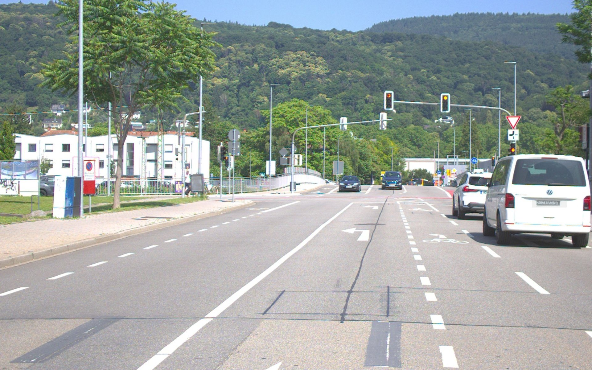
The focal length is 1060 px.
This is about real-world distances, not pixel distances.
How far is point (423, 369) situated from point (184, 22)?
31.5 m

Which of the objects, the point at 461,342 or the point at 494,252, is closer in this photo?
the point at 461,342

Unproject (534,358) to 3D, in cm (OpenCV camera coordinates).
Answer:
(200, 146, 876)

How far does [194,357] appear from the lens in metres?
8.59

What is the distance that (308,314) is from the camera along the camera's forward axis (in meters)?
11.2

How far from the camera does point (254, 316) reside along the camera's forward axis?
1100 cm

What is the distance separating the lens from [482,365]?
844cm

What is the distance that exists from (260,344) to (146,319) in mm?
2043

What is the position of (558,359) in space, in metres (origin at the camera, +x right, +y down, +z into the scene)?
(2.18, 1.46, 8.72)

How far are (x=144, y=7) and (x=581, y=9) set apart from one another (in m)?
16.2

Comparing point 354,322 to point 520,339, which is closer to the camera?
point 520,339

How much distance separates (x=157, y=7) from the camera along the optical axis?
38.5 meters

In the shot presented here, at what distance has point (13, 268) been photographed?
16975 millimetres

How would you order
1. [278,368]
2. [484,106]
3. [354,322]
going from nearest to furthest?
[278,368] → [354,322] → [484,106]

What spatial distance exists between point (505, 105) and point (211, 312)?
49137mm

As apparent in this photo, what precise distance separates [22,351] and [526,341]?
449 centimetres

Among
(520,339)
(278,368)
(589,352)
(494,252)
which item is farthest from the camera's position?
(494,252)

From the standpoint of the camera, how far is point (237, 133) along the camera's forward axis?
167 feet

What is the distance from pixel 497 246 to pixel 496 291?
8.94 metres

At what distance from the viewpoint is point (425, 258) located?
18.4 metres

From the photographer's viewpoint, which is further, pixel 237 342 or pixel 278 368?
pixel 237 342

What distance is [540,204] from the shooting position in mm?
21670

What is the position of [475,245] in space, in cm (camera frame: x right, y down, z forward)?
(382, 135, 2220)
